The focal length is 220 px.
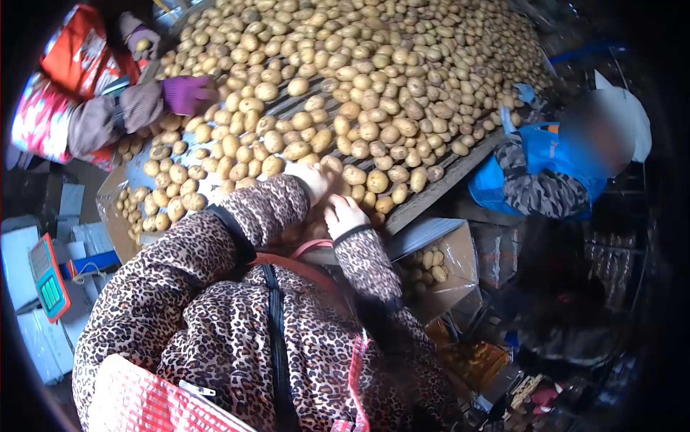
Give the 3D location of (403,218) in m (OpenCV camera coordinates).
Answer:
(0.151, 0.000, 0.511)

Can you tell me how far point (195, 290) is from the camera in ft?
0.678

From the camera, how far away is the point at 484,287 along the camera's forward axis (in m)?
0.964

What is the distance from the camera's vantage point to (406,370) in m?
0.230

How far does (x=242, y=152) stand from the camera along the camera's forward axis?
17.30 inches

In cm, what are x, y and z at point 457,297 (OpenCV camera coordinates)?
(38.1, 25.3, 61.0)

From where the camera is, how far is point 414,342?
30.0cm

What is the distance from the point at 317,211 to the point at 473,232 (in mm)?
833

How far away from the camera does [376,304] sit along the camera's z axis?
13.85 inches

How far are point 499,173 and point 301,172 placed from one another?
65.0 centimetres

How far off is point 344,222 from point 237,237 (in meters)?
0.195

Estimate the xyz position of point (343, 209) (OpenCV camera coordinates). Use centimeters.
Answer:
(0.7, -1.8, 40.8)

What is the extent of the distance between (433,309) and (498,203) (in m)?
0.470

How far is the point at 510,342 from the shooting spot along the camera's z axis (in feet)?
2.481

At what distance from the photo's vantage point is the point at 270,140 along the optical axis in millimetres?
456

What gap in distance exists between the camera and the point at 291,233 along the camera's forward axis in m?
0.475

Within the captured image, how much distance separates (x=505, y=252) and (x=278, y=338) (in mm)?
1171

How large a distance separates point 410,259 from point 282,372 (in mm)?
596
